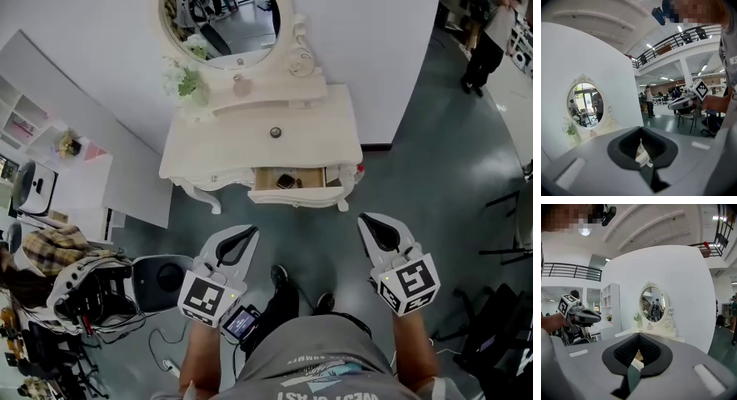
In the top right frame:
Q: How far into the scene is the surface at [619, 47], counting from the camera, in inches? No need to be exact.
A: 160
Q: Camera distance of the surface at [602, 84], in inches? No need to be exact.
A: 28
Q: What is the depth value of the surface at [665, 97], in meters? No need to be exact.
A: 5.12
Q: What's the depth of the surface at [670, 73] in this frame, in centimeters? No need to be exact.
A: 410
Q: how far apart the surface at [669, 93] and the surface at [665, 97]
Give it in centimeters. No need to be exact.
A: 53
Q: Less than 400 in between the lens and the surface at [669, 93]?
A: Yes.
